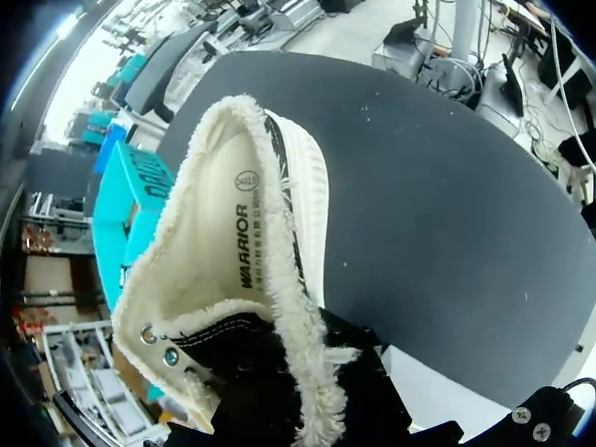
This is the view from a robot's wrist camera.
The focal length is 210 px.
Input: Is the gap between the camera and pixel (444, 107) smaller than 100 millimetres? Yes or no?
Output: no
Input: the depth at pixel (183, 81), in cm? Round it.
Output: Approximately 198 centimetres.
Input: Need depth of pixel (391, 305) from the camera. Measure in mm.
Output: Looks like 241 millimetres.
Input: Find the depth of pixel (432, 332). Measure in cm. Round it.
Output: Looks like 21 centimetres.
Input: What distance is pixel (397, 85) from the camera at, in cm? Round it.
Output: Its depth is about 27 centimetres.
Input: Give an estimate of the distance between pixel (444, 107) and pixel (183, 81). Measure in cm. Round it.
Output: Close to 297 centimetres.
